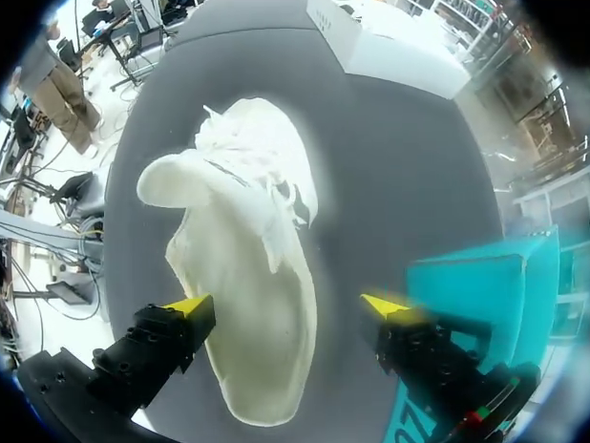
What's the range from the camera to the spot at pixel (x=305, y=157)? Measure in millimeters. Close to 231 millimeters.
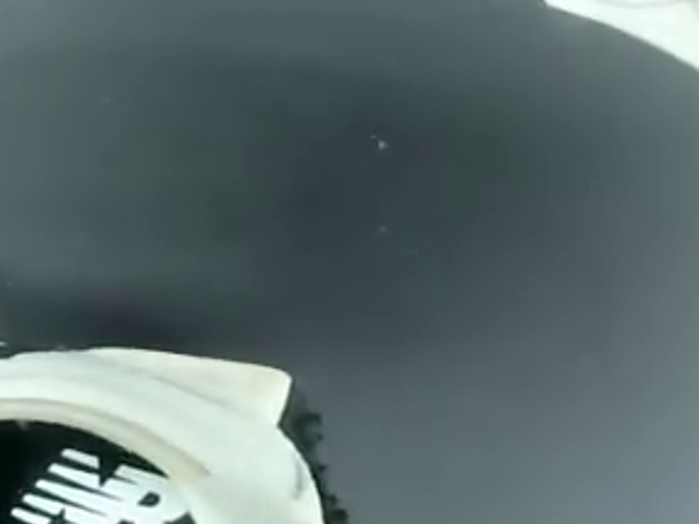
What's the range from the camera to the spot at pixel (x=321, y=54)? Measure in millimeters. Close to 244 millimeters.
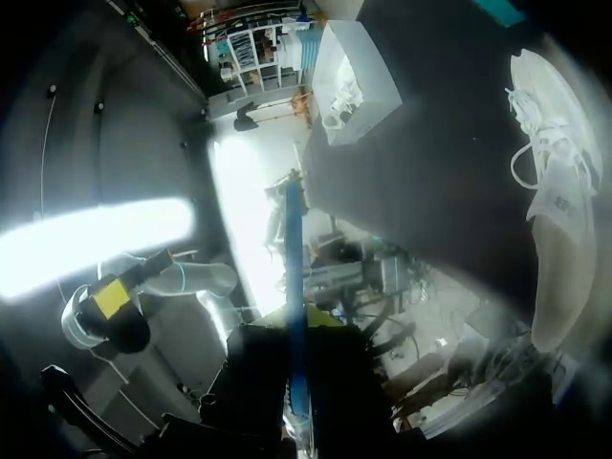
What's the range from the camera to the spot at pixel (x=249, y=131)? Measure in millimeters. Close to 4282 millimeters.
